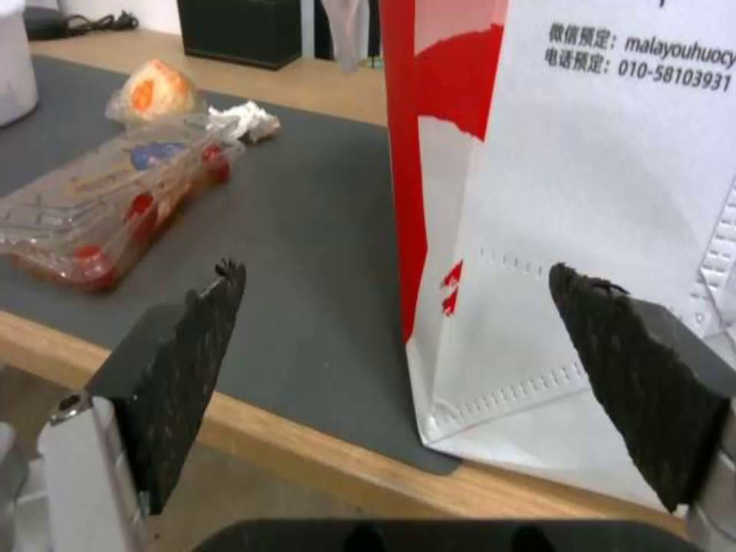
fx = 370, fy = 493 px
From the lens, the surface at <455, 218> is about 6.6 inches away.
In camera coordinates, the surface at <538, 100> has a depth of 5.6 inches.
From the surface at <538, 100> to the surface at <304, 435> it is 6.9 inches.
Measured from the camera, the farther of the surface at <78, 62> and the surface at <198, 277> is the surface at <78, 62>.
The camera depth at the surface at <307, 136> is 19.9 inches.
The depth offset of the surface at <304, 435> relative to the surface at <432, 109> is 1.8 inches.
